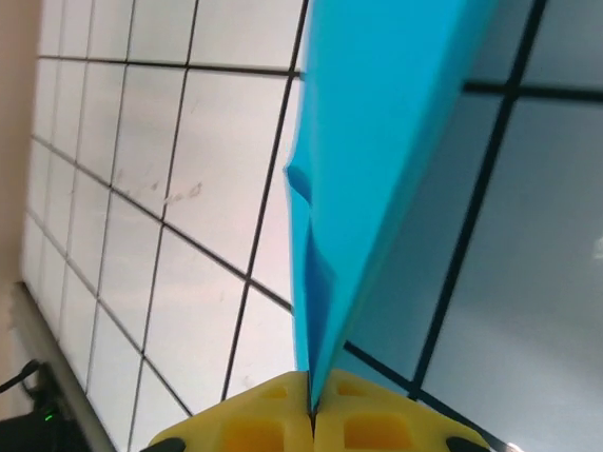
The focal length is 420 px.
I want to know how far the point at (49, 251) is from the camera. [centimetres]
Its depth is about 49.2 cm.

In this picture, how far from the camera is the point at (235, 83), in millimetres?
It's 221 mm away.

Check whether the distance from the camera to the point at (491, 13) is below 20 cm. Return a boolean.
true

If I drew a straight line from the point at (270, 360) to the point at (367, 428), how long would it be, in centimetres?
My estimate is 13.2 cm.

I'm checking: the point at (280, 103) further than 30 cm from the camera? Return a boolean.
false

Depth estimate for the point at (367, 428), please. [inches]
The point at (367, 428) sits about 2.7 in away.

